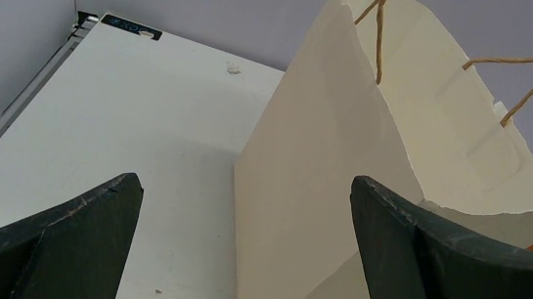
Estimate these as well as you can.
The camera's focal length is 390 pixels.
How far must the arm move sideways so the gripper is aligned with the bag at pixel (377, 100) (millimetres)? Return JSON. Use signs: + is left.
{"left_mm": -84}
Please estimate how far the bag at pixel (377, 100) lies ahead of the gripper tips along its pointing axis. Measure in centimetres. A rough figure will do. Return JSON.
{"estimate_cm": 10}
